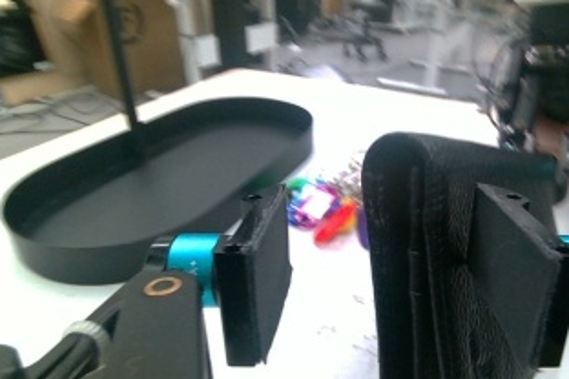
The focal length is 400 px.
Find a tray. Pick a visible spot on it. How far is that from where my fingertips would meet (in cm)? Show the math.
Where the fingertips would meet: pixel (378, 237), depth ~ 11.4 cm
Tray: pixel (155, 183), depth ~ 35.1 cm
Forward = object depth - fingertip depth = 35.1 - 11.4 = 23.7 cm
Right of the fingertips ~ -17.8 cm
Down from the fingertips ~ -3.3 cm
Total distance = sqrt(forward**2 + right**2 + down**2) = sqrt(23.7**2 + (-17.8)**2 + (-3.3)**2) = 29.8 cm
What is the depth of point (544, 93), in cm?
26.9
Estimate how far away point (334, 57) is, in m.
3.25
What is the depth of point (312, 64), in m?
3.06
